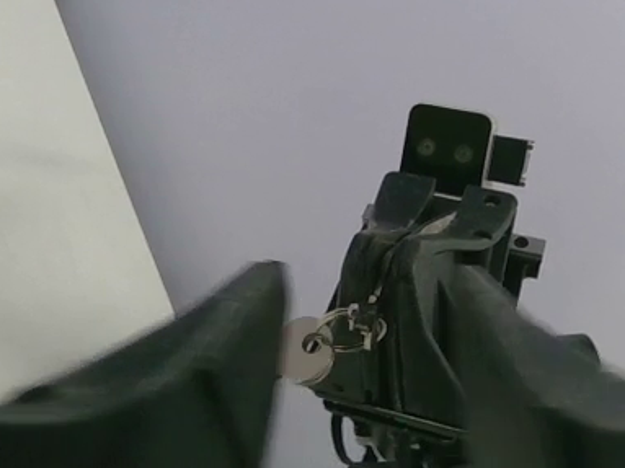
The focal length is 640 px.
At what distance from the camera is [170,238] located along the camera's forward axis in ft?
2.208

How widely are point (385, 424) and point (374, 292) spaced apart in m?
0.066

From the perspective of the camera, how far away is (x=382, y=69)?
0.629m

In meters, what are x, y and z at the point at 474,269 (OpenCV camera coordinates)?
(0.035, 0.008, 0.134)

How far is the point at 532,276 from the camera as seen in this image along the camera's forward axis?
0.266 m

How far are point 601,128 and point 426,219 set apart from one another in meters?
0.427

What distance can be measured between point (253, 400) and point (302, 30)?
1.877 feet

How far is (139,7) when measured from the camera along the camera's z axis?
0.671 m

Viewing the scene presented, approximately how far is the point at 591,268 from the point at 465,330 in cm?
54.0

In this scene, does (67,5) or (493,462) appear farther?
(67,5)

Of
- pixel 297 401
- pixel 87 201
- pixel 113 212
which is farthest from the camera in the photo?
pixel 297 401

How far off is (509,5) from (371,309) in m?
0.525

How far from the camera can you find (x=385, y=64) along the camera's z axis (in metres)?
0.628

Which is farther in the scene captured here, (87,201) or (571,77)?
(571,77)

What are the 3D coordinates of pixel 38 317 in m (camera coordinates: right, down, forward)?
(-0.161, 0.049, 0.402)

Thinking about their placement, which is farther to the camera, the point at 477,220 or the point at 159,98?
the point at 159,98

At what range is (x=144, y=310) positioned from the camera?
0.546m

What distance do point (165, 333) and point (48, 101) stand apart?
47.7cm

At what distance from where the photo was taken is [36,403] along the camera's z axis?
2.88 inches

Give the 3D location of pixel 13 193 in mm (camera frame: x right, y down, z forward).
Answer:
(-188, -27, 427)

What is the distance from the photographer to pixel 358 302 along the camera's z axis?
0.178 m

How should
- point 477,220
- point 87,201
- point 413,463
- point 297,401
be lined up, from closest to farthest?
point 477,220 → point 413,463 → point 87,201 → point 297,401

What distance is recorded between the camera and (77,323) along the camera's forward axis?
440mm
